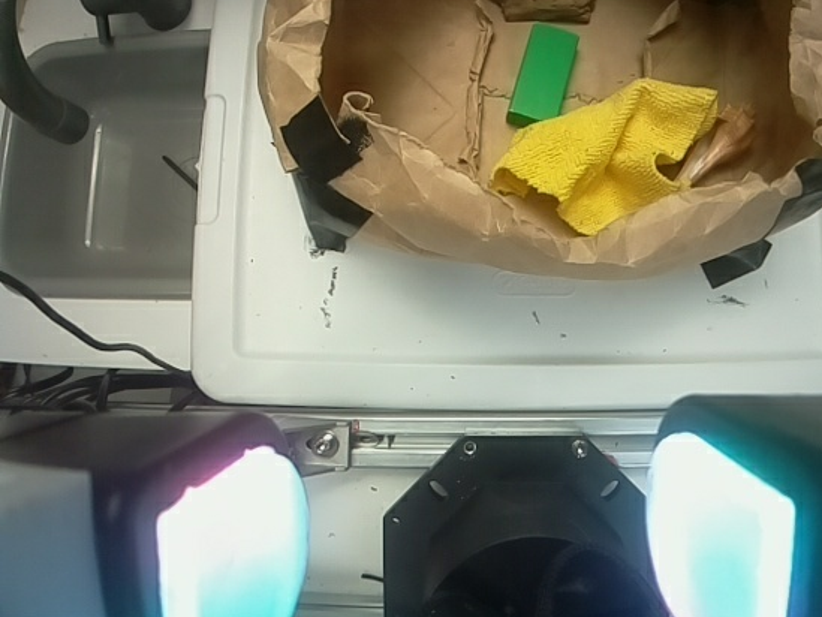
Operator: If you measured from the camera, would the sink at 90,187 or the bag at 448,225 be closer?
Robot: The bag.
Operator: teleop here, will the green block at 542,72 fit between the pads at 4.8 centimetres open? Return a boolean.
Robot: True
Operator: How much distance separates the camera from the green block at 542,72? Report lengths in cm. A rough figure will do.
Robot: About 29 centimetres.
